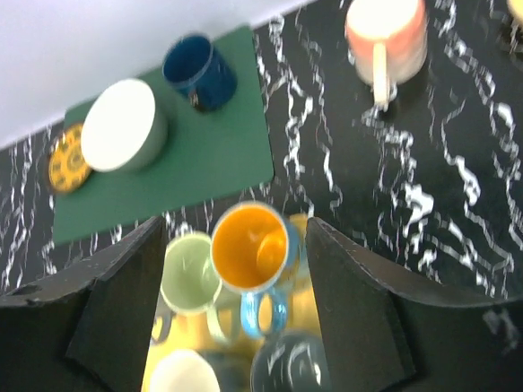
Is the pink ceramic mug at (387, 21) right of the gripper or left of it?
right
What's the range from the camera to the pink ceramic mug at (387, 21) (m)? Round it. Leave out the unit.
0.38
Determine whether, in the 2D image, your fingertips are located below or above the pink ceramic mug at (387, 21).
below
